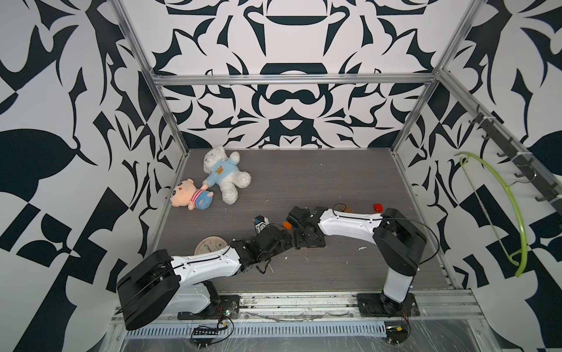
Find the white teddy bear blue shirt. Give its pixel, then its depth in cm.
(229, 178), 101.8 cm
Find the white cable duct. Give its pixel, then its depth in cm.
(348, 328), 72.0 cm
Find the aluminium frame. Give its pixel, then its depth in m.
(253, 307), 0.763 m
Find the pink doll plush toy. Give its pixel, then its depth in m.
(200, 198), 0.945 m
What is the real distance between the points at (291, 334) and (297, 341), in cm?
2.5
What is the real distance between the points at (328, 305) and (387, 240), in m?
0.439
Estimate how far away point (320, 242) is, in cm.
81.0
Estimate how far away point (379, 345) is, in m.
0.691
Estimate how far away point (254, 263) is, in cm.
62.4
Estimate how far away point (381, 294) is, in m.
0.667
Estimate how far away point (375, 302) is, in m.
0.759
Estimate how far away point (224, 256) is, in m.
0.557
